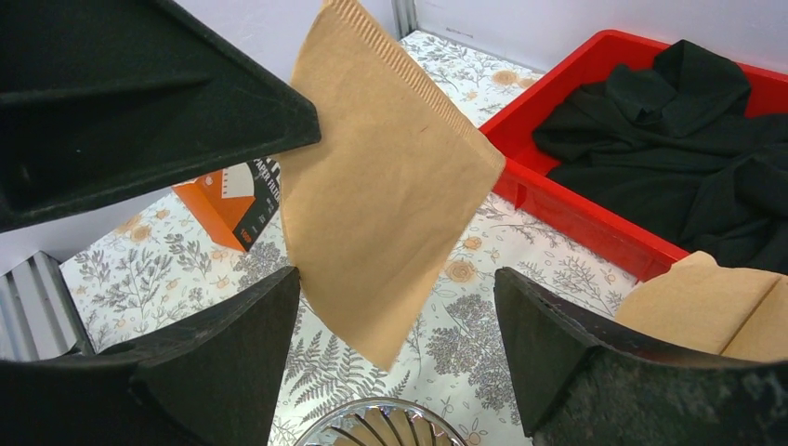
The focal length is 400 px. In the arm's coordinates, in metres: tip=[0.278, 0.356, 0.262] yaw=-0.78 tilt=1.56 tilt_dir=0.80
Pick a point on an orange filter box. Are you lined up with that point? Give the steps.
Orange filter box: at (230, 197)
Where the gripper would land if it went straight down: (411, 325)
Gap right in the picture ≈ -0.221 m
Gap up in the picture ≈ 0.230 m
Picture right, in the arm's axes = (cos(yaw), sin(yaw)) = (cos(-0.78), sin(-0.78)) = (0.711, -0.703)
Picture up, in the arm's axes = (-sin(yaw), cos(yaw)) = (0.703, 0.711)
Move = gap right · picture right + gap up · picture up = -0.221 · (0.711, -0.703) + 0.230 · (0.703, 0.711) = (0.005, 0.319) m
Goal = tip + move = (0.278, 0.356) + (0.005, 0.319) = (0.283, 0.675) m
Length of the move = √(0.005² + 0.319²) = 0.319 m
Lined up (within 0.02 m)? 0.319 ≥ 0.02, so no
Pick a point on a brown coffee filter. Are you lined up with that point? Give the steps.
Brown coffee filter: at (387, 186)
Where the gripper would land if it went straight down: (411, 325)
Gap right in the picture ≈ 0.000 m
Gap up in the picture ≈ 0.028 m
Picture right, in the arm's axes = (cos(yaw), sin(yaw)) = (cos(-0.78), sin(-0.78)) = (0.711, -0.703)
Picture up, in the arm's axes = (-sin(yaw), cos(yaw)) = (0.703, 0.711)
Move = gap right · picture right + gap up · picture up = 0.000 · (0.711, -0.703) + 0.028 · (0.703, 0.711) = (0.020, 0.020) m
Goal = tip + move = (0.278, 0.356) + (0.020, 0.020) = (0.298, 0.376) m
Length of the move = √(0.020² + 0.020²) = 0.028 m
Lined up (within 0.02 m)? 0.028 ≥ 0.02, so no
